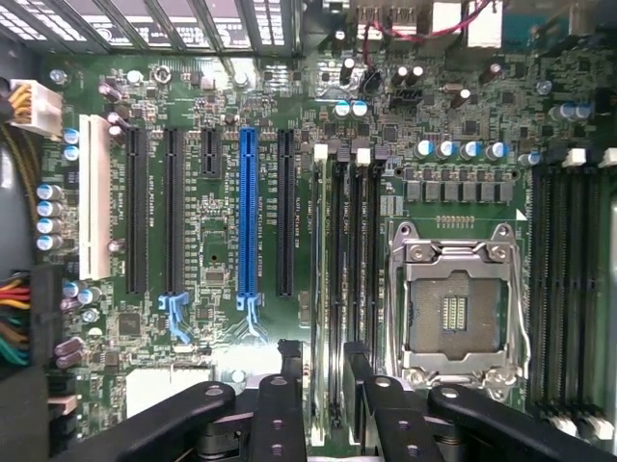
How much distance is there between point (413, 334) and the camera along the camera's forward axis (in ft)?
0.701

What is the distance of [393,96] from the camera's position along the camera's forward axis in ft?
0.672

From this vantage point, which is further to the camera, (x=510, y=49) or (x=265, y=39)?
(x=510, y=49)

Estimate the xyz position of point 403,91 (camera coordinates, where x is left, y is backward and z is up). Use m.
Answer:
(-0.051, -0.202, 0.077)

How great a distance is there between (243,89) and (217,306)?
12.3 cm

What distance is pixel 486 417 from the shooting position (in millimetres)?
89

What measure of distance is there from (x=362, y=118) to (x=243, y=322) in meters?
0.133

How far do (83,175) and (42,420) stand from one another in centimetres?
12.4

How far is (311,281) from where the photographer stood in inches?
8.42

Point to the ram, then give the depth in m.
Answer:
(323, 269), 0.213 m

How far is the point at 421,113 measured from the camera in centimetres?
21.4

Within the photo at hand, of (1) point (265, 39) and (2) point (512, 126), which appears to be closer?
(1) point (265, 39)

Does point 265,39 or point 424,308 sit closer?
point 265,39

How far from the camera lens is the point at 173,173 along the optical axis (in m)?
0.204

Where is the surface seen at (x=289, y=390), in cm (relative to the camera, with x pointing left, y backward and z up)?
(0.5, -10.3, -4.2)

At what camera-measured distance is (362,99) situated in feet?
0.698

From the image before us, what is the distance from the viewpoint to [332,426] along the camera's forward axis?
0.206 m

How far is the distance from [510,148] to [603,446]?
183 mm
